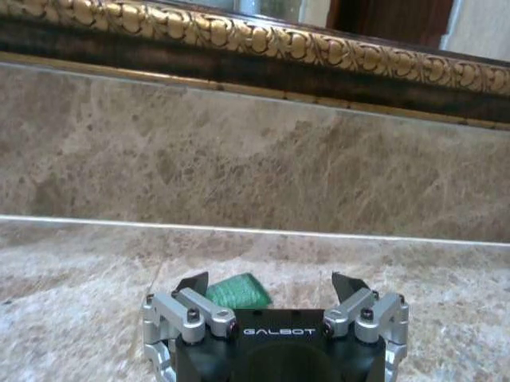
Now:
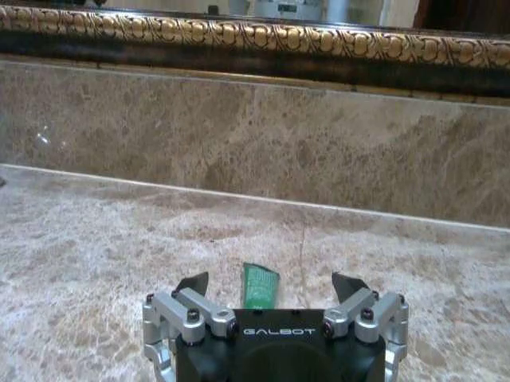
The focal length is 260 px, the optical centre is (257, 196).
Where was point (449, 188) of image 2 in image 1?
[330, 199]
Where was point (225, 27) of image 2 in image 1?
out of view
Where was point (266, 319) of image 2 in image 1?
on the gripper
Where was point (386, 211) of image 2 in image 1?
[269, 228]
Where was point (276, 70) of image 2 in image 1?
[118, 59]
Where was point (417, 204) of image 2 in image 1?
[301, 218]
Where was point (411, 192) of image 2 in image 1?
[293, 206]
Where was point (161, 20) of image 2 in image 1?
out of view
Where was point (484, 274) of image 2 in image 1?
hidden
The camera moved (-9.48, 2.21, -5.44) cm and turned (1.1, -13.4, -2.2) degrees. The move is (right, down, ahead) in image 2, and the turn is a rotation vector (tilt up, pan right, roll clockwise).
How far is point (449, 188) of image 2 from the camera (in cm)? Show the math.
In image 1: (330, 199)
Lens distortion: small
With the camera's turn undone = (330, 199) rotated by (-1.1, 13.4, 2.2) degrees = (401, 209)
Shift in x = 401 - 449 = -48 px
Pixels from centre = 401 - 257 = 144 px
Depth = (focal length * move right - pixels from centre * move ahead) / shift = (260 * (-9.48) - 144 * (-5.44)) / (-48) = (-2464.8 - (-783.36)) / (-48) = -1681.44 / (-48) = 35.0 cm
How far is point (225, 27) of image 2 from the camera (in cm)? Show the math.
In image 1: out of view, so can't triangulate
Depth ~ 31.7 cm
